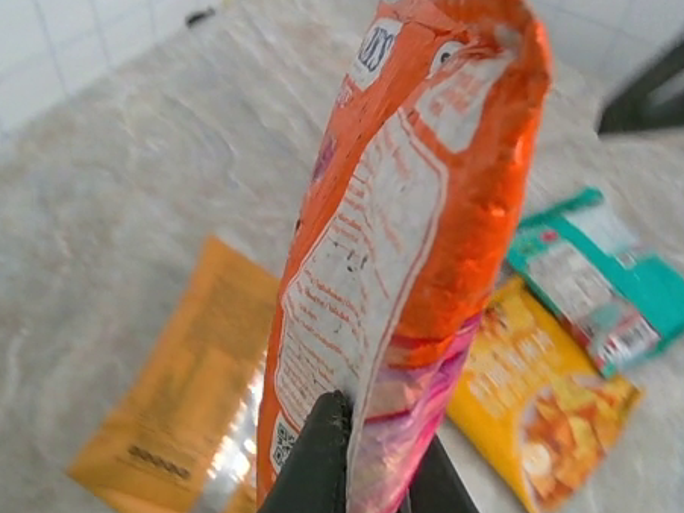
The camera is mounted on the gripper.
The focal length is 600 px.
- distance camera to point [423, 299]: 71mm
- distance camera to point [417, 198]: 77mm
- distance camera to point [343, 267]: 98mm
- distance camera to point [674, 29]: 672mm
